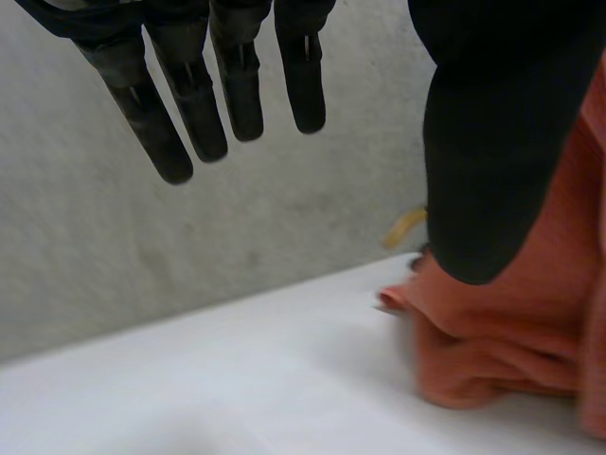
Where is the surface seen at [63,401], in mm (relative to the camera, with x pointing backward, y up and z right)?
(-386, -179, -251)

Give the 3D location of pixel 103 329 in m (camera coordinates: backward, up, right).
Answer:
(-0.588, -0.157, -0.319)

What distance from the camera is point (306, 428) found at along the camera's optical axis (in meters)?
0.292

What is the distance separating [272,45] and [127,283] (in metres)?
0.522

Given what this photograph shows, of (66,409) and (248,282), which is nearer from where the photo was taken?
(66,409)

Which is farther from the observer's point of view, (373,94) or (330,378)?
(373,94)

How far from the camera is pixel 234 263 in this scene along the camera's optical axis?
0.704 metres

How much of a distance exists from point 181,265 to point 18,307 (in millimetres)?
235

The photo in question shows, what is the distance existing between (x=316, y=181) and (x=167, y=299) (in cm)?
38.0

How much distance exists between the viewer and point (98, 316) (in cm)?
58.3

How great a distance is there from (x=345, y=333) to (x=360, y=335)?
0.071 feet

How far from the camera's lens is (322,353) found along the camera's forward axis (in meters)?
0.425

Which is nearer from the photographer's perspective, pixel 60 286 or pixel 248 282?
pixel 60 286

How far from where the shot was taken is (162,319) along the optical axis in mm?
637

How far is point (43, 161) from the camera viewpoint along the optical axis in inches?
21.24

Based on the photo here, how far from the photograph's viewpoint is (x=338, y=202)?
32.70 inches

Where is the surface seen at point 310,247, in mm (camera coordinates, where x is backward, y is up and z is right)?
(-794, -37, 13)

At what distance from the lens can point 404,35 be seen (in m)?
0.923

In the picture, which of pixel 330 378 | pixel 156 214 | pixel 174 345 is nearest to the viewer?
pixel 330 378

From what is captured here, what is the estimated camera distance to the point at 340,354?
1.356 feet

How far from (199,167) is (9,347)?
388mm

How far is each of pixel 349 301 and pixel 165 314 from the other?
1.040 feet

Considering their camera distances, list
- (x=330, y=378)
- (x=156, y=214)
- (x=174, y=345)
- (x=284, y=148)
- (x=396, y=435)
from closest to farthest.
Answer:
1. (x=396, y=435)
2. (x=330, y=378)
3. (x=174, y=345)
4. (x=156, y=214)
5. (x=284, y=148)
